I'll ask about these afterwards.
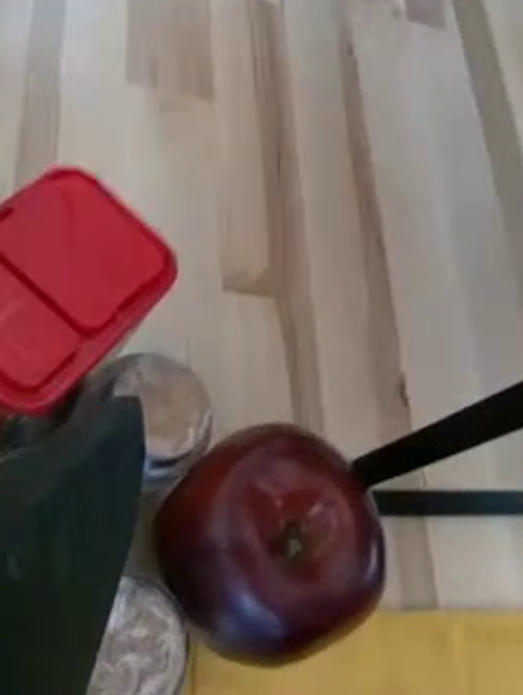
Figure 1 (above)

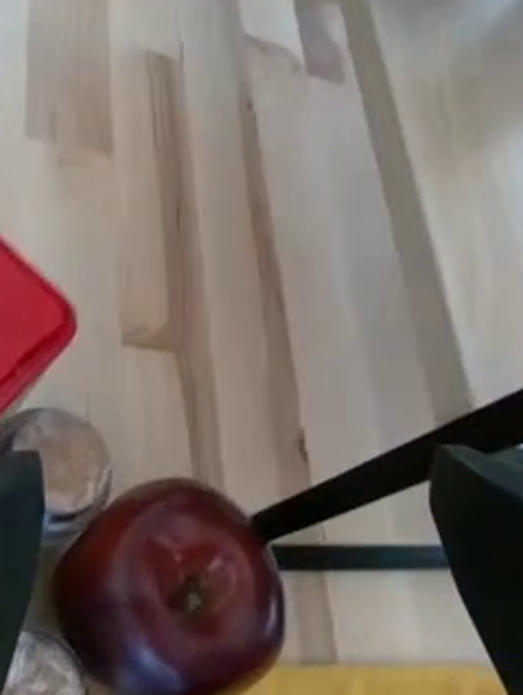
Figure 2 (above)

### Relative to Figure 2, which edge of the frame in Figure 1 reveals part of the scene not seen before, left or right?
left

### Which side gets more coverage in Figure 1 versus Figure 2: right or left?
left

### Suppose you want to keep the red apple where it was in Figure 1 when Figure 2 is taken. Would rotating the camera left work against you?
no

